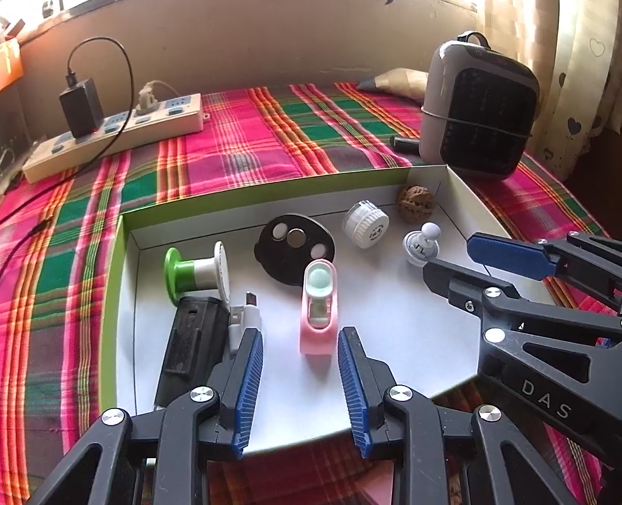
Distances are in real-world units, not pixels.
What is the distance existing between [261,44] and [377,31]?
21.6 cm

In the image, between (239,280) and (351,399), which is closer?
(351,399)

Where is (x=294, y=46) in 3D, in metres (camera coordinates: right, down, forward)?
(-0.025, -0.359, 0.433)

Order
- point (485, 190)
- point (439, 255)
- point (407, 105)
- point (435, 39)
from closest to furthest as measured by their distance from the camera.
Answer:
point (439, 255)
point (485, 190)
point (407, 105)
point (435, 39)

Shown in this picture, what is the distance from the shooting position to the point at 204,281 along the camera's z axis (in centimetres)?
14.7

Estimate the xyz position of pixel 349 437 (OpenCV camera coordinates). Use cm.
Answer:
(1.9, 8.7, 12.1)

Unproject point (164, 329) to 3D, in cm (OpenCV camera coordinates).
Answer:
(-8.2, 4.3, 15.0)

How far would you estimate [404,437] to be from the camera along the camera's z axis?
0.206 ft

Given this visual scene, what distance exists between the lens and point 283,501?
0.099m

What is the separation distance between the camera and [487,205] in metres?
0.242

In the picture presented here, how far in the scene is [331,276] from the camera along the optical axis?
0.508 ft

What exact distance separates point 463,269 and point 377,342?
60mm

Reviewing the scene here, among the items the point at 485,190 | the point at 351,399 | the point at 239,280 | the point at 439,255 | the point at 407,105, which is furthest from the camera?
the point at 407,105

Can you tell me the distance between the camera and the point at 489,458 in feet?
0.159

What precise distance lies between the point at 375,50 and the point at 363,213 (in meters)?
0.469

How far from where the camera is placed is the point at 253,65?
0.440 meters

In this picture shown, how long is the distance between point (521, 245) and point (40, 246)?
1.161ft

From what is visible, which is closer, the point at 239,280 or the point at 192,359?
the point at 192,359

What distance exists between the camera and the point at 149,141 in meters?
0.292

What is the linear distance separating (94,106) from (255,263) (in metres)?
0.305

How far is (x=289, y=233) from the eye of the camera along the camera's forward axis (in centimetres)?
16.6

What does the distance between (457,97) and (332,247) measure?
173 mm

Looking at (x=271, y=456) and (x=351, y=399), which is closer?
(x=351, y=399)
